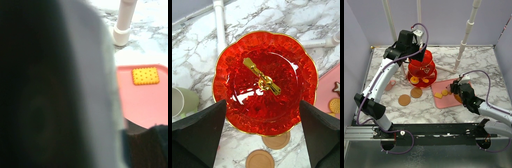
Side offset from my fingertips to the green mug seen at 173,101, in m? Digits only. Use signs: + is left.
0.280

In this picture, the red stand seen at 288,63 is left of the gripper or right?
right

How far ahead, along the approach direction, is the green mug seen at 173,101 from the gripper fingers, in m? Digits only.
0.145

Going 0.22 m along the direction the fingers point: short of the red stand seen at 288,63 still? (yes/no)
no

